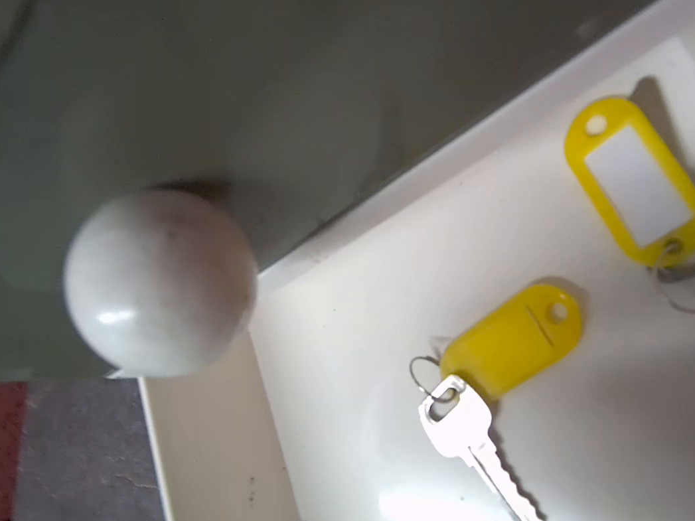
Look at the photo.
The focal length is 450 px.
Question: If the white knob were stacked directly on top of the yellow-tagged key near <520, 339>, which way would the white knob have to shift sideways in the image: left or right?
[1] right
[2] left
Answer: 1

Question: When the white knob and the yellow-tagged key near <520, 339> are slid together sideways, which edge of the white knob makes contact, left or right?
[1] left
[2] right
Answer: 2

